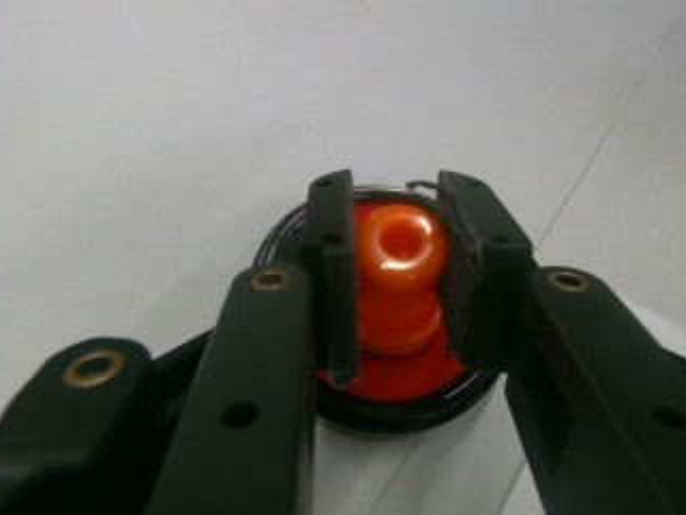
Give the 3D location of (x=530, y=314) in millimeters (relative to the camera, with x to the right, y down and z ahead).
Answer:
(28, 9, 69)

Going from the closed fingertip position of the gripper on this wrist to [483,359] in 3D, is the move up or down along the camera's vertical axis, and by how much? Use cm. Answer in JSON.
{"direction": "down", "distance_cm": 2.3}

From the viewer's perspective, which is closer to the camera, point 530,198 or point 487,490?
point 487,490

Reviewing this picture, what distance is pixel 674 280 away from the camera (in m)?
0.142

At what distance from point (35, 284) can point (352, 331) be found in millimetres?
96

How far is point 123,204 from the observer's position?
0.140 meters

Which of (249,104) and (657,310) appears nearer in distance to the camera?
(657,310)

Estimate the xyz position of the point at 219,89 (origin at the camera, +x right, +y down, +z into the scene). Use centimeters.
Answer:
(-4.4, -6.0, 16.8)

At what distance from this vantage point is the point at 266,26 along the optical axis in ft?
0.617

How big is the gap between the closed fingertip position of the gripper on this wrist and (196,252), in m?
0.058

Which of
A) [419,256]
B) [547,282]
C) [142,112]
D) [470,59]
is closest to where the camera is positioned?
[547,282]

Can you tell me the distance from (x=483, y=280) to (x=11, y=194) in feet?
0.452

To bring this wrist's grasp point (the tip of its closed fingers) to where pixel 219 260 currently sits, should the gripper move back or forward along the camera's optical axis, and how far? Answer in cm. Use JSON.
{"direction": "forward", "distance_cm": 2.6}

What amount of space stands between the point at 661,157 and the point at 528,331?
0.466 feet

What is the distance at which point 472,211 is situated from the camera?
8.5 centimetres

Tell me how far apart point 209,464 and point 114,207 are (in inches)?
4.53

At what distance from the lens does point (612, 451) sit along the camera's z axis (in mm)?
47

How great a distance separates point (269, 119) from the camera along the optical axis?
163mm

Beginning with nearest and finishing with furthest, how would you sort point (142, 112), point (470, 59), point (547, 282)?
point (547, 282) < point (142, 112) < point (470, 59)

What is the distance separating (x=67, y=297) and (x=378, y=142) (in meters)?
0.105

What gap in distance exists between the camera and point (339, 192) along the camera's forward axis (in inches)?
3.56

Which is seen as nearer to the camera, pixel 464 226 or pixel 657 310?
pixel 464 226

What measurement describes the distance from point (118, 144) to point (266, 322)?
0.381ft

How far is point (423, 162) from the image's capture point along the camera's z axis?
15.8 centimetres

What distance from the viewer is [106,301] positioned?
0.125 m

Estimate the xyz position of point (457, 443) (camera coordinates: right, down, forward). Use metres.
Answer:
(0.028, 0.046, 0.113)

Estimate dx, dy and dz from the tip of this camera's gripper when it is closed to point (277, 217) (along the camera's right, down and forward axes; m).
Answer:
(-0.029, -0.007, 0.035)
